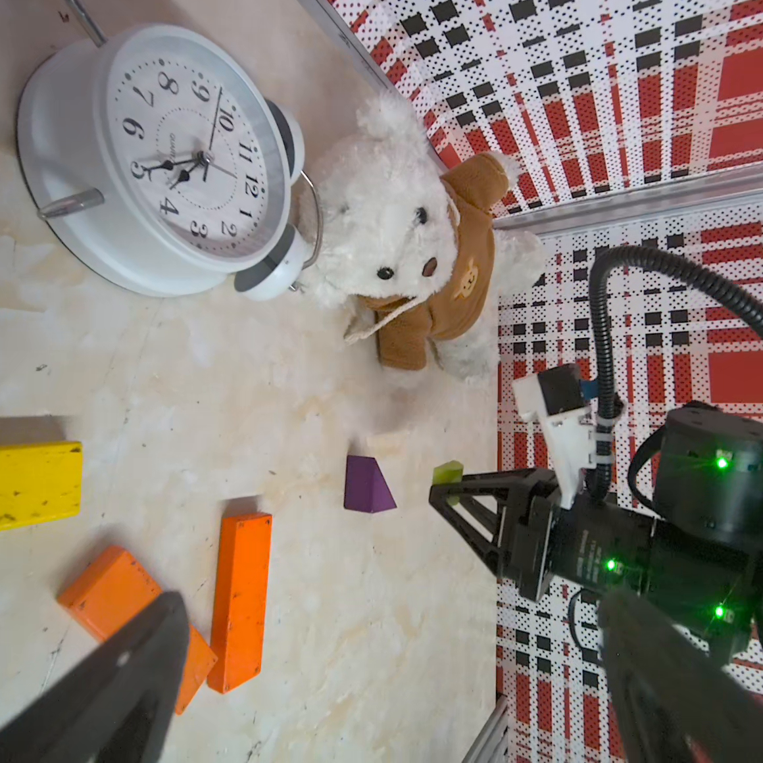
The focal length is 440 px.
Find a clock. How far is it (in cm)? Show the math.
Pixel: (160, 156)
Endpoints: (125, 288), (214, 45)
Span in pixels = √((214 - 125)² + (288 - 45)²) = 259 px
Actual span ≈ 11.5 cm
Depth = focal length · actual span / span in pixels = 440 · 11.5 / 259 = 19.5 cm
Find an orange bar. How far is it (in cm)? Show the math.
Pixel: (243, 531)
Endpoints: (215, 600), (265, 605)
Span in pixels = √((265 - 215)² + (605 - 600)²) = 50 px
Actual span ≈ 3.1 cm
Depth = focal length · actual span / span in pixels = 440 · 3.1 / 50 = 27.3 cm
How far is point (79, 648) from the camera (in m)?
0.201
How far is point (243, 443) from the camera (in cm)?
28.3
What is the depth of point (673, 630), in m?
0.080
